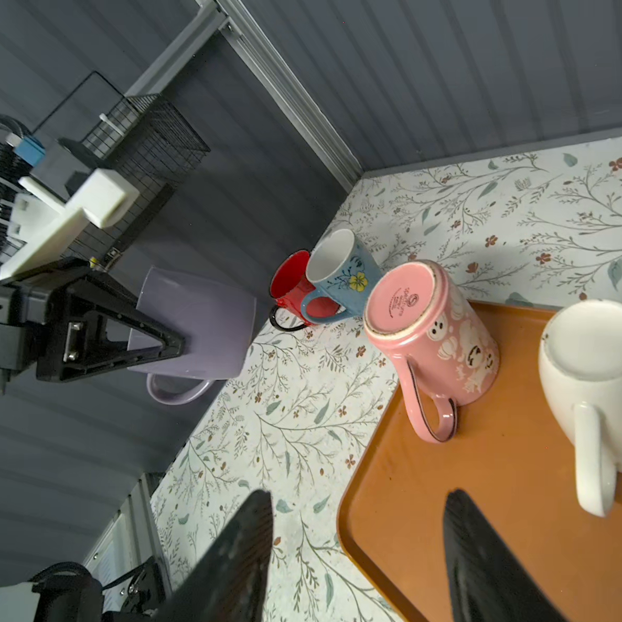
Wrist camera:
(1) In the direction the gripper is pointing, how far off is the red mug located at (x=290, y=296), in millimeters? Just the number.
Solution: 398
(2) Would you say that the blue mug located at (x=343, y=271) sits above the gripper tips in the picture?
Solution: yes
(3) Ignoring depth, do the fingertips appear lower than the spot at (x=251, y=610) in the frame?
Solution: no
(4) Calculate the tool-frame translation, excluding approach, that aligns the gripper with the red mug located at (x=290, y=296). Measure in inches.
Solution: 4.1 to the left / 4.8 down
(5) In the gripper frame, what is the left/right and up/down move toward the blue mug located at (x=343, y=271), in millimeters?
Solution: 25 to the left / 64 down
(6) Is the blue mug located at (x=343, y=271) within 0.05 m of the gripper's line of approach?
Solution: no
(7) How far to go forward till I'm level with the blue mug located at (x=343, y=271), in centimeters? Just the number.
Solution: 33.6
